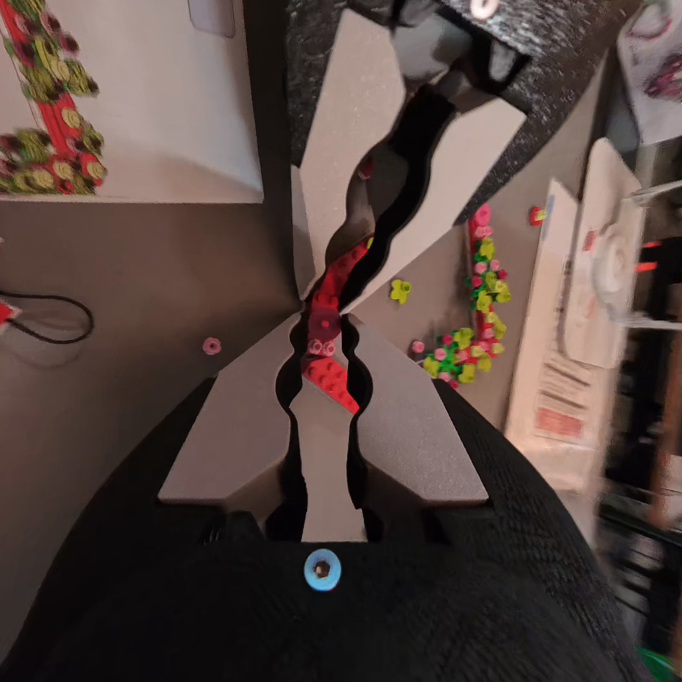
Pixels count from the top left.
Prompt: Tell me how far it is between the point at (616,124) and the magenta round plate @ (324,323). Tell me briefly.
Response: Roughly 0.441 meters in a straight line.

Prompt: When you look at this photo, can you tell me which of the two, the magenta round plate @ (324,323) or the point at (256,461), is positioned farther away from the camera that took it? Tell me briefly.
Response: The magenta round plate @ (324,323) is the farther one.

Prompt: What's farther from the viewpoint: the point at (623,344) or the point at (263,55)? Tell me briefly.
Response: The point at (623,344), by depth.

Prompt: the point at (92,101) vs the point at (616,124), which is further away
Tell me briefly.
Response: The point at (616,124).

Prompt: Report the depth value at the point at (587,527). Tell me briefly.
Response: That's 0.423 meters.

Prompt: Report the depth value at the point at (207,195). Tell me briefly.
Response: 0.134 meters.

